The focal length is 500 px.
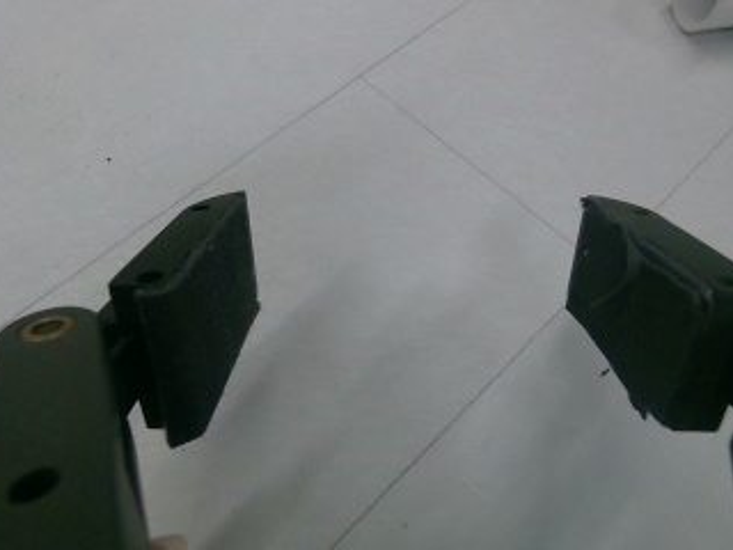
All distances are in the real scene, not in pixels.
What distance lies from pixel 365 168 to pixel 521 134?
0.046 meters

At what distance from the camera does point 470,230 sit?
0.127 metres

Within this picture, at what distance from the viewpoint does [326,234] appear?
0.129 metres

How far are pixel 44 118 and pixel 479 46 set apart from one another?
0.441 feet

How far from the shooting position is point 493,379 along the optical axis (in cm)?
11.1

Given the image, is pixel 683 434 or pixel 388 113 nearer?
pixel 683 434

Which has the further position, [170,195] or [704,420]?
[170,195]

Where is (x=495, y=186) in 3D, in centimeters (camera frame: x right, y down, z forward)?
(3.5, -2.4, 13.3)

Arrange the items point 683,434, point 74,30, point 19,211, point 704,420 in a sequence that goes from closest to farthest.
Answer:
point 704,420
point 683,434
point 19,211
point 74,30

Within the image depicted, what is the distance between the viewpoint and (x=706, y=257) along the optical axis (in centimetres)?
7.6

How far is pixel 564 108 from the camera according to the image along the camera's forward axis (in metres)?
0.144

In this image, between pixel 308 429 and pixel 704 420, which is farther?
pixel 308 429

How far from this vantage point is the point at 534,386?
0.359 ft

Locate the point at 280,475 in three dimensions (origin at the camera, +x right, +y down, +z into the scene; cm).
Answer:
(-1.8, 4.2, 10.4)

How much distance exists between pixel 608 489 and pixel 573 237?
0.059 meters

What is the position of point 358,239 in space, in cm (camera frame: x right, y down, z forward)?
(-0.2, -0.9, 12.8)

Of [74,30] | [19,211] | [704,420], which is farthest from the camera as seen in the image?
[74,30]

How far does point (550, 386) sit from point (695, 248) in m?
0.044

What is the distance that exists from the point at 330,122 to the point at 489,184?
1.93 inches

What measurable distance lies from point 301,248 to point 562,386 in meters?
0.070

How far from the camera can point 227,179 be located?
0.137 m

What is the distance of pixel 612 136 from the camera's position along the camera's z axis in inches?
5.46

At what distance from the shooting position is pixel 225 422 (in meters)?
0.109
